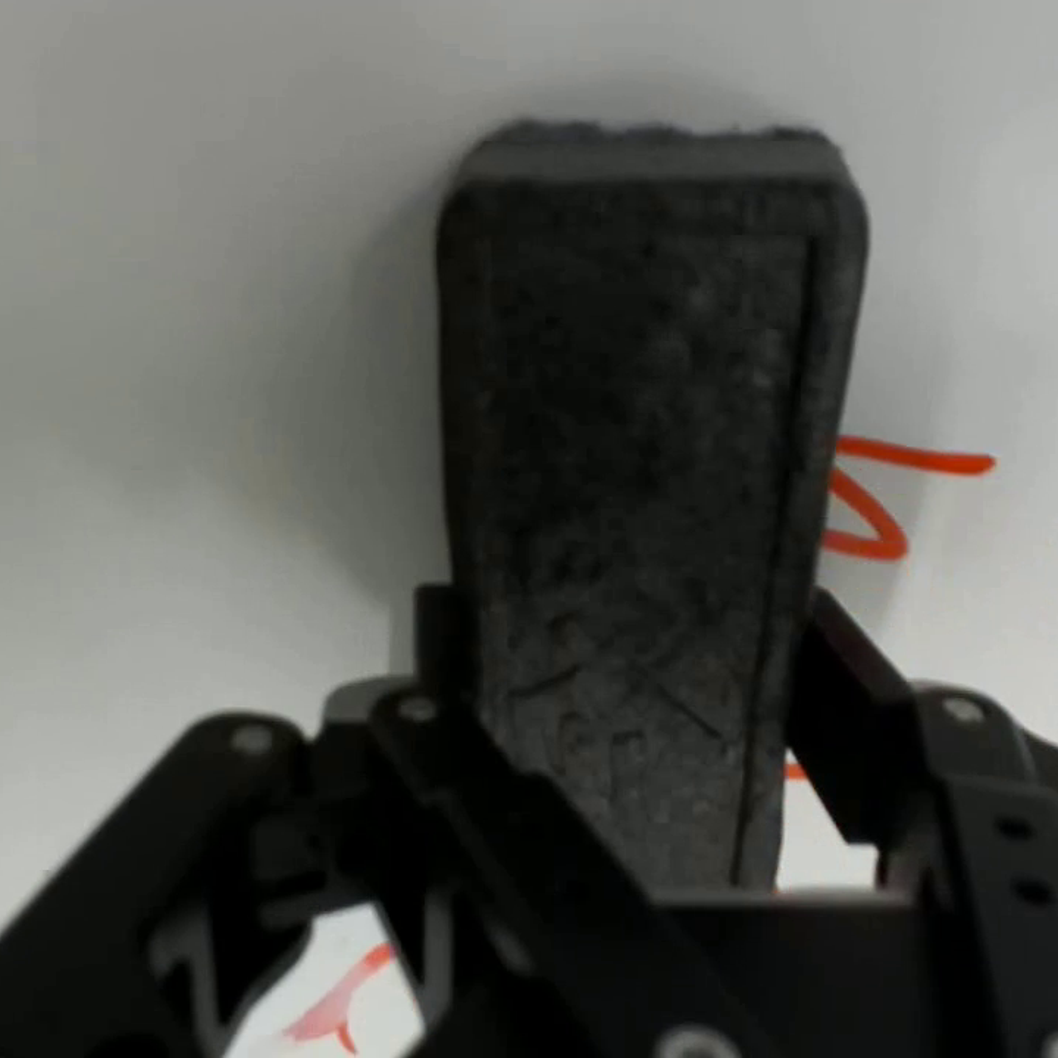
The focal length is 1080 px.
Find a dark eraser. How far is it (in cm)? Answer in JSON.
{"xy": [651, 247], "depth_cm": 12.4}
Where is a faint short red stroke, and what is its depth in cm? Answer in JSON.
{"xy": [886, 545], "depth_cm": 18.8}
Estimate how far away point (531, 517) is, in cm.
14.0
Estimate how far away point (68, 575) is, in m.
0.213
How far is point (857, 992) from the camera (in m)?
0.086
